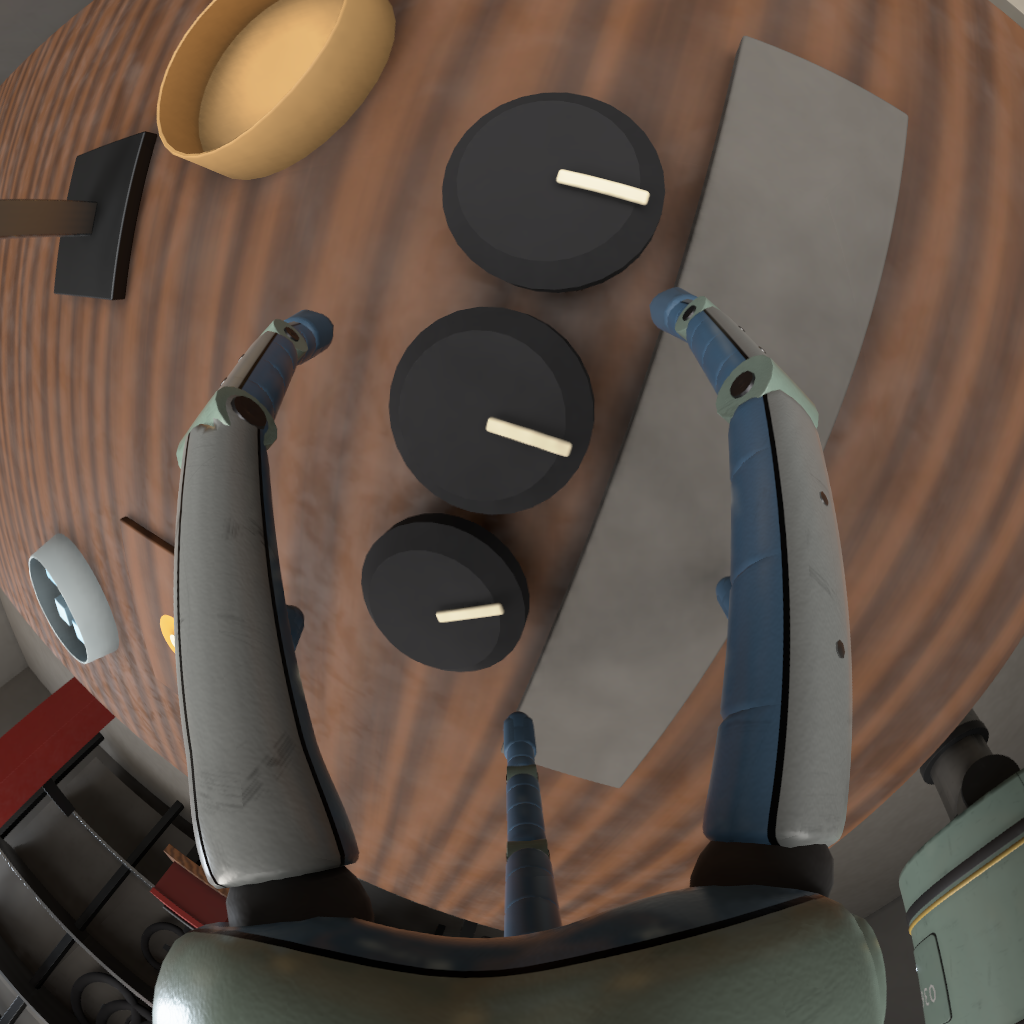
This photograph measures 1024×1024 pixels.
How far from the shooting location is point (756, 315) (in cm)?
16.5

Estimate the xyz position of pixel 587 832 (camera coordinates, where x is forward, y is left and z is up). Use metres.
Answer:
(0.338, -0.067, -0.283)

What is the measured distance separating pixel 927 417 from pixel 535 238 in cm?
21.7

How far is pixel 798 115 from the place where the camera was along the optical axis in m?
0.12

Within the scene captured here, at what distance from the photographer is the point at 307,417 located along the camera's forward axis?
252mm

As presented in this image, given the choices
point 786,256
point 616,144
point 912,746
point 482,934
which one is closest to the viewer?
point 616,144

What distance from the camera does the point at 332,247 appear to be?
0.696 feet

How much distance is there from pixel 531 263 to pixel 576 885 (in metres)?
0.55

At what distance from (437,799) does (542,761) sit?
0.494 feet

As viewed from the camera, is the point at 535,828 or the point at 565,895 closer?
the point at 535,828

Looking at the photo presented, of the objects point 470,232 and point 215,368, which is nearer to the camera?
point 470,232

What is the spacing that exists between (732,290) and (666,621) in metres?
0.16

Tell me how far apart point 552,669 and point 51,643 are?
1009 millimetres

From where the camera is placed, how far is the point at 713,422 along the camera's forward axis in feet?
0.61

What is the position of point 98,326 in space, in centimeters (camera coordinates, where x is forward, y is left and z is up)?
(27.0, 36.4, 16.3)

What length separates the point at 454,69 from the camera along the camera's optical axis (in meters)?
0.16

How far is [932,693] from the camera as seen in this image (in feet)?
0.72

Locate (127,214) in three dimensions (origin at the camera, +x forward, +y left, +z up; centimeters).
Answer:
(21.5, 29.5, 22.8)

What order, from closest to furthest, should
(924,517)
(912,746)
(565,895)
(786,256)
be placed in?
(786,256) → (924,517) → (912,746) → (565,895)

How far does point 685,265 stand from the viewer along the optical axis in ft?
0.54

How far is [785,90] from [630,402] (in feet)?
0.58

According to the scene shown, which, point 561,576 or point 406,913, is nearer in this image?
point 561,576

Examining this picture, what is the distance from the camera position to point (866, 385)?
0.581 feet
